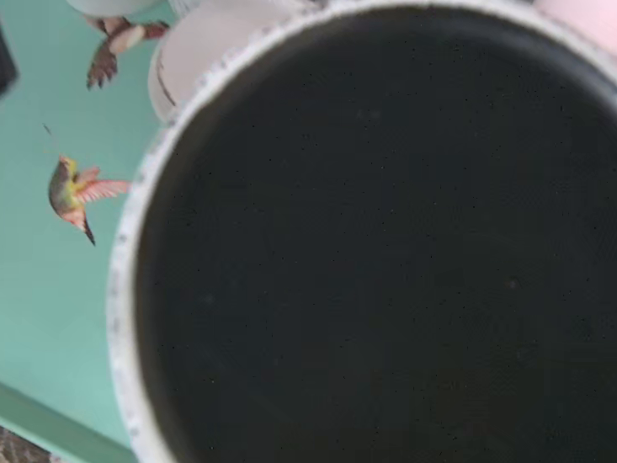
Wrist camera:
Depth comparison between the spot at column 377, row 18 and the spot at column 76, row 114: which is farther?
Answer: spot at column 76, row 114
I'd like the distance from the camera to the spot at column 28, row 89. Report lengths in cm. Just the number.
Answer: 38.8
By what amount is the spot at column 37, row 236 deeper than the spot at column 393, row 13 in cm? Just the number.
Answer: 26.0
Identify whichever of the spot at column 13, row 411 and the spot at column 37, row 146 lies farther from the camera.
Answer: spot at column 37, row 146
Please give distance of the spot at column 393, row 13 from the spot at column 28, row 89. Report lengths in cm. Just the number.
Answer: 35.7
What is the distance between the spot at column 37, row 146 and the spot at column 76, row 114, measured point to point in cm? Just the number.
Answer: 2.7
